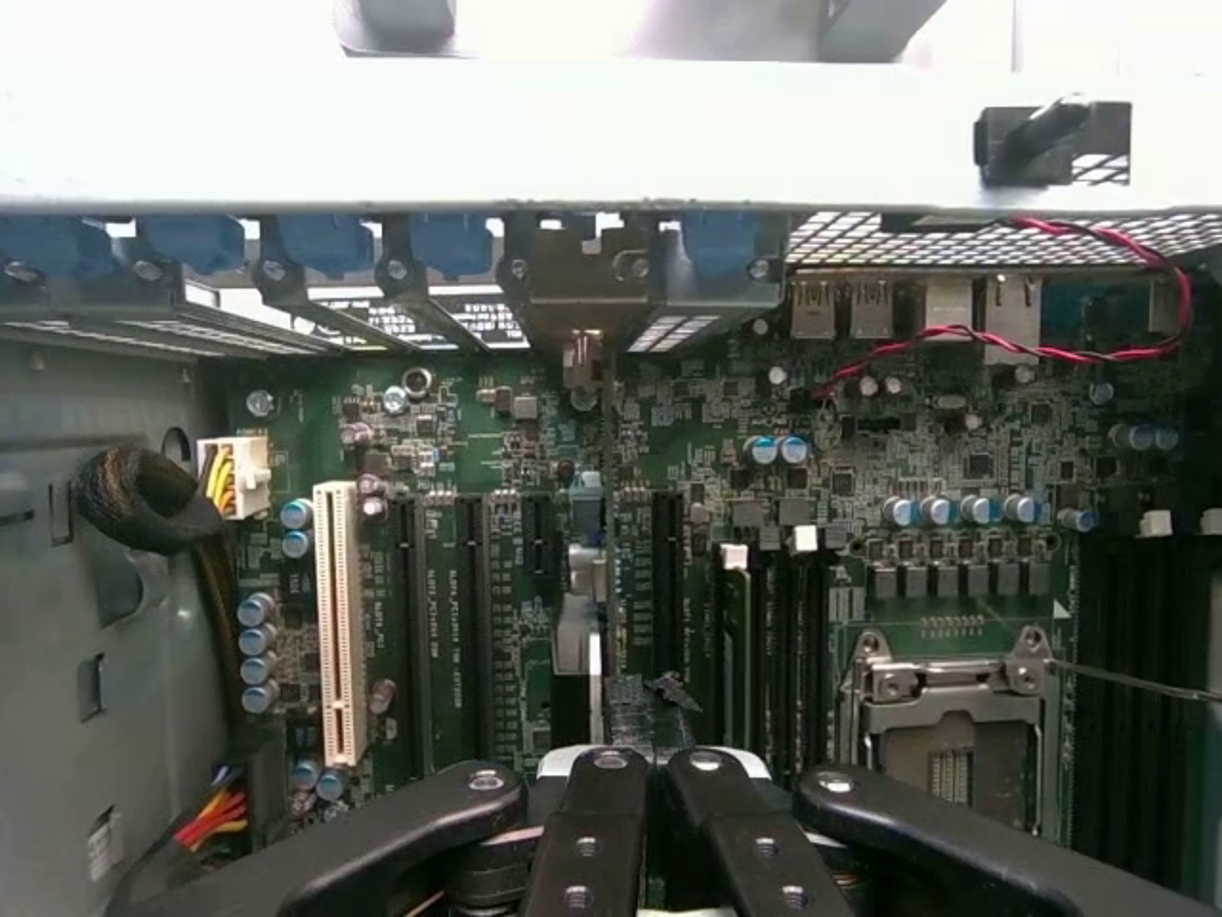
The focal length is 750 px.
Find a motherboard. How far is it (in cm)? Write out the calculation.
Position in the image: (503, 562)
Edge pixels: (240, 548), (1079, 560)
Size in the image = √((1079 − 240)² + (560 − 548)²) = 839 px
True size ≈ 27.3 cm
Depth = focal length × true size ÷ size in the image = 750 × 27.3 ÷ 839 = 24.4 cm
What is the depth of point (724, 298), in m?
0.129
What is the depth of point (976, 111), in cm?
8.9
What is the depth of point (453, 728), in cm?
24.1
